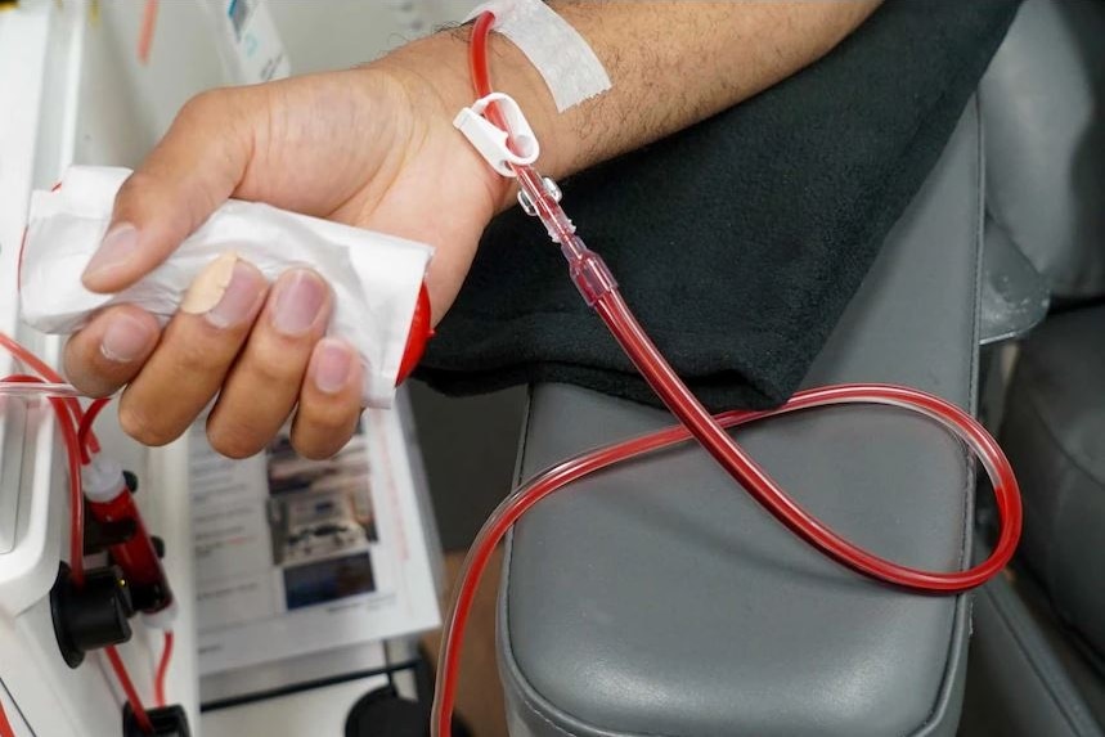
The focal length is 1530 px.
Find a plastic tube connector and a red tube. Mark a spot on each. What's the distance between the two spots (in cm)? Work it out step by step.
Plastic tube connector: pixel (135, 545), depth ~ 54.5 cm
Red tube: pixel (709, 440), depth ~ 49.7 cm
Gap across the image ~ 20.4 cm
Depth gap = 54.5 - 49.7 = 4.8 cm
Total distance = sqrt(gap across the image**2 + depth gap**2) = sqrt(20.4**2 + 4.8**2) = 21.0 cm
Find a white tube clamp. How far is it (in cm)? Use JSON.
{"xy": [499, 136], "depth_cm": 53.3}
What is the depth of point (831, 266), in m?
0.543
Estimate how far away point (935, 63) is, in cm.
61.3
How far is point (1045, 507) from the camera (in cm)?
69.1
